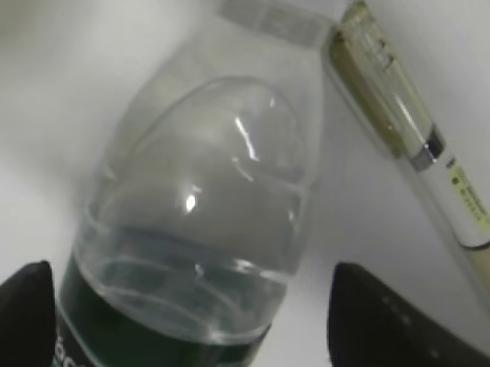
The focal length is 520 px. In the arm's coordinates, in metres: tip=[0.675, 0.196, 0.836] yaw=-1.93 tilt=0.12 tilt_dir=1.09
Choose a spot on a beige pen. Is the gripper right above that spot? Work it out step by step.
Beige pen: pixel (415, 129)
Where the gripper would land: (189, 290)
Gap right in the picture: about 0.061 m
Gap up in the picture: about 0.027 m
Picture right, in the arm's axes = (cos(yaw), sin(yaw)) = (cos(-1.93), sin(-1.93)) = (-0.352, -0.936)
Picture up, in the arm's axes = (-sin(yaw), cos(yaw)) = (0.936, -0.352)
Move = gap right * picture right + gap up * picture up = 0.061 * (-0.352, -0.936) + 0.027 * (0.936, -0.352) = (0.004, -0.067) m
Goal = tip + move = (0.675, 0.196) + (0.004, -0.067) = (0.679, 0.129) m
Length of the move = sqrt(0.004^2 + (-0.067)^2) = 0.067 m
Lined up (within 0.02 m)? 0.067 >= 0.02, so no
